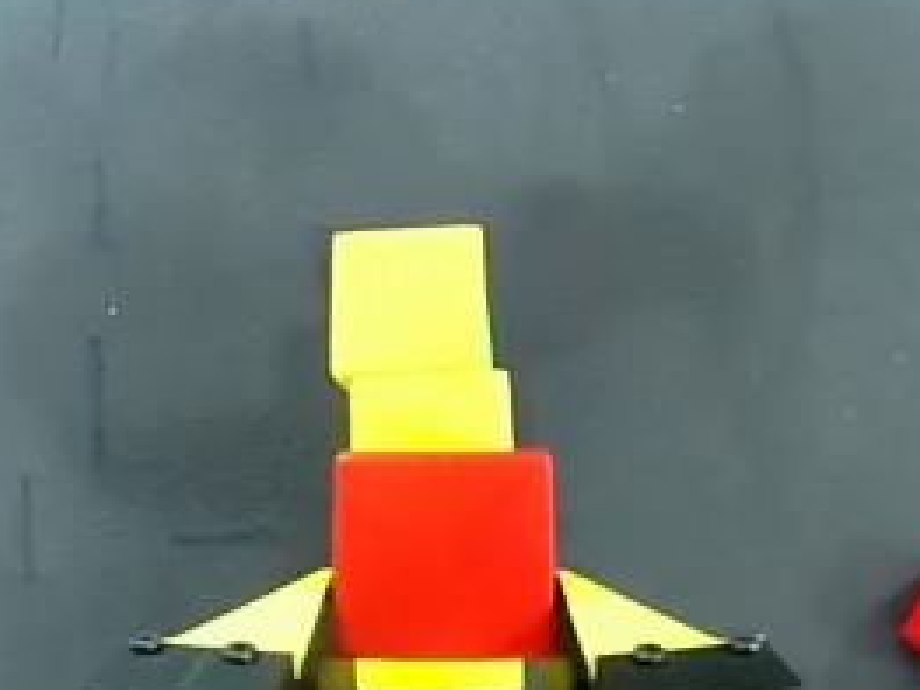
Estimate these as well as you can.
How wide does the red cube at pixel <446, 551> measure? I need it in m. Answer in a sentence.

A gripper closing on the red cube at pixel <446, 551> needs an opening of about 0.03 m.

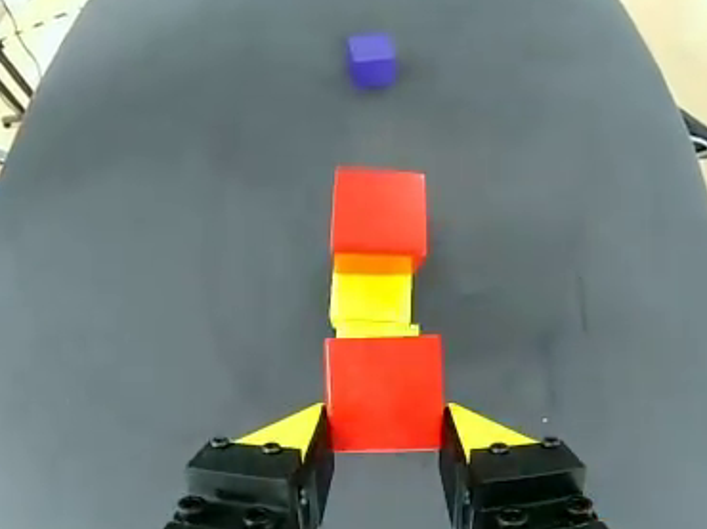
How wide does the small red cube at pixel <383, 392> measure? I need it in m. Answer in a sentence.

A gripper closing on the small red cube at pixel <383, 392> needs an opening of about 0.03 m.

